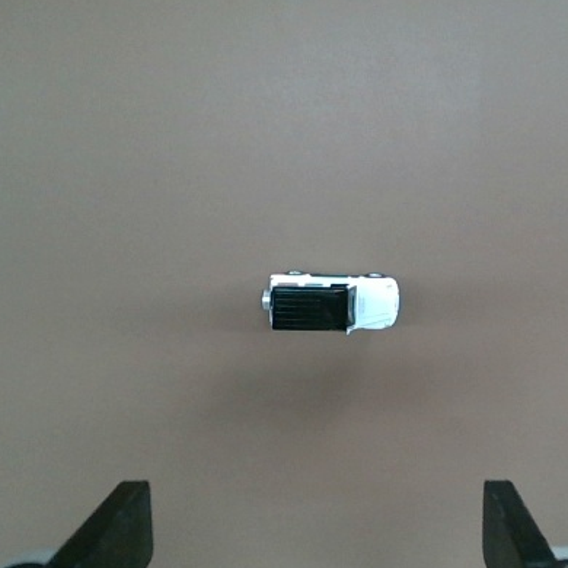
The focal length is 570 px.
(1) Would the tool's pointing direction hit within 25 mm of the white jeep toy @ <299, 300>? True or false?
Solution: False
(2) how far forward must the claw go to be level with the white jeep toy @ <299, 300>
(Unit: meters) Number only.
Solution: 0.36
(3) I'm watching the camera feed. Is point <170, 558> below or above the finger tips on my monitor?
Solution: Below
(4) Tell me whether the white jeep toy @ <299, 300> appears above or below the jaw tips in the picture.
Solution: Above
